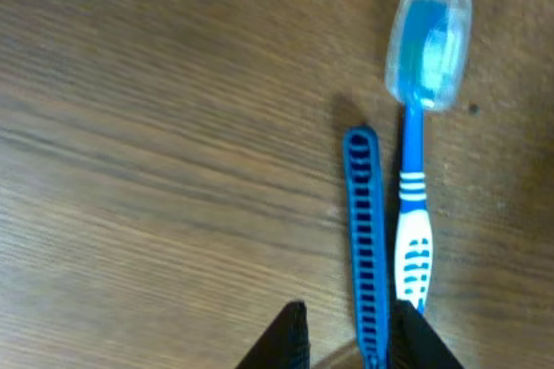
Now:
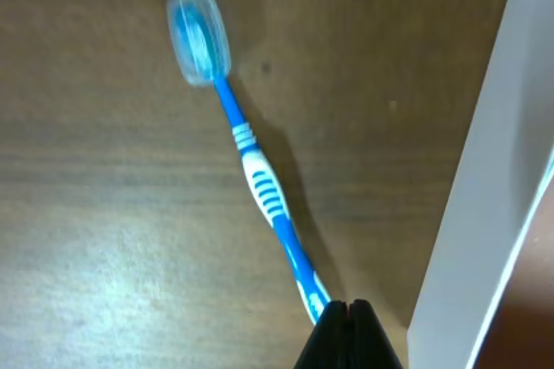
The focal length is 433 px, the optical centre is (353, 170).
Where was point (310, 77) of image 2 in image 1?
[517, 136]
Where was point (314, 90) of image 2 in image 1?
[515, 152]
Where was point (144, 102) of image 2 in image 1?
[293, 94]
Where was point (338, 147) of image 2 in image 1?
[511, 225]
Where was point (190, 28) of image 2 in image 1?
[455, 29]
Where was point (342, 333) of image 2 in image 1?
on the gripper
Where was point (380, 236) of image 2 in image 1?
[510, 339]
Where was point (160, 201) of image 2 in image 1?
[249, 234]
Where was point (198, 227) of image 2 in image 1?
[289, 283]
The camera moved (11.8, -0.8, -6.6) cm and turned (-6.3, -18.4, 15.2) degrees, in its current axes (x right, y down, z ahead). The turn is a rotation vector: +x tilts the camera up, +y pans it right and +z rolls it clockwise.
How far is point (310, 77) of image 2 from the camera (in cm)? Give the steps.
In image 1: (517, 136)
Lens distortion: small
Corrected for the turn = (517, 136) rotated by (6.3, 18.4, -15.2) degrees = (683, 3)
Shift in x = 683 − 310 = 373 px
Pixels from centre = 683 − 353 = 330 px
Depth = (focal length × move right − pixels from centre × move ahead) / shift = (433 × 11.8 − 330 × (-6.6)) / 373 = (5109.4 − (-2178)) / 373 = 7287.4 / 373 = 19.5 cm
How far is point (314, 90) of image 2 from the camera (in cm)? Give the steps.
In image 1: (515, 152)
Lens distortion: small
Corrected for the turn = (515, 152) rotated by (6.3, 18.4, -15.2) degrees = (685, 23)
Shift in x = 685 − 314 = 371 px
Pixels from centre = 685 − 353 = 332 px
Depth = (focal length × move right − pixels from centre × move ahead) / shift = (433 × 11.8 − 332 × (-6.6)) / 371 = (5109.4 − (-2191.2)) / 371 = 7300.6 / 371 = 19.7 cm
